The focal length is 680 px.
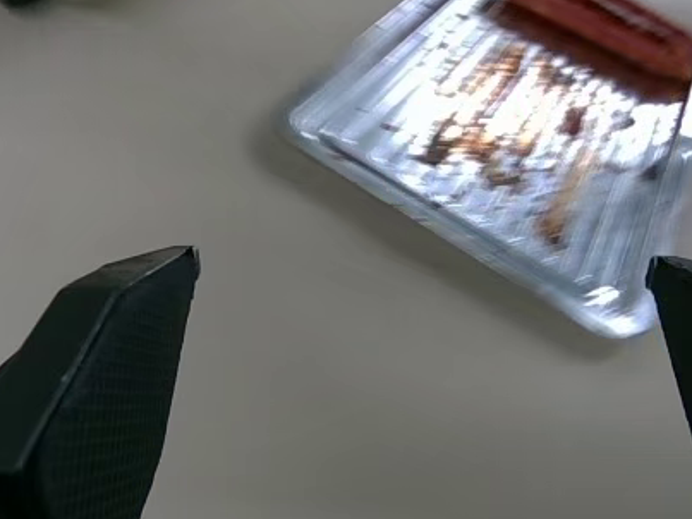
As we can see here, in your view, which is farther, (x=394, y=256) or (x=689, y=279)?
(x=394, y=256)

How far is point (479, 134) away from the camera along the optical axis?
0.886 feet

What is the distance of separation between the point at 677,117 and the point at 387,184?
15.7 cm

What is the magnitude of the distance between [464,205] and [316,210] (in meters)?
0.054

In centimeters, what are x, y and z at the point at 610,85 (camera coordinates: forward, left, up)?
(31.2, -12.5, 8.3)

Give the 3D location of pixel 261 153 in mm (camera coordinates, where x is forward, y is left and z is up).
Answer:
(236, 29, 37)

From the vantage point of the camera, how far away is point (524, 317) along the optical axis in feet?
0.691

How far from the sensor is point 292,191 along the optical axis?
8.96 inches

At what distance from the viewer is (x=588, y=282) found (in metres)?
0.224

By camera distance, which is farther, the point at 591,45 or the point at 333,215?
the point at 591,45

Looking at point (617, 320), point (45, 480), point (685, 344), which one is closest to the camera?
point (45, 480)

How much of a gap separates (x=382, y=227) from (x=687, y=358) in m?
0.143

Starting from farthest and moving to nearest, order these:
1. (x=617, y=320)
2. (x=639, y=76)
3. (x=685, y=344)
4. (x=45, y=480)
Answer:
1. (x=639, y=76)
2. (x=617, y=320)
3. (x=685, y=344)
4. (x=45, y=480)

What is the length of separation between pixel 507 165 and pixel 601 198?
0.039 meters

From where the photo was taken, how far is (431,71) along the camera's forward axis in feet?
0.953

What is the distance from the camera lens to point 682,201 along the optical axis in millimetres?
261

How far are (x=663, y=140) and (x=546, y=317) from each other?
130 millimetres

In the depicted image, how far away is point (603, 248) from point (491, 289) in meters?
0.052

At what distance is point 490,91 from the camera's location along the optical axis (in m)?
0.290

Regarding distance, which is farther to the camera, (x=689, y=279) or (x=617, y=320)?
(x=617, y=320)

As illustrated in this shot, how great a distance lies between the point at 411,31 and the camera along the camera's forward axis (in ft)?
1.000

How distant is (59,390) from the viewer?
0.207 ft

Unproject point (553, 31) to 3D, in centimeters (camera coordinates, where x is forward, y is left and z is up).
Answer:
(33.1, -10.4, 11.5)
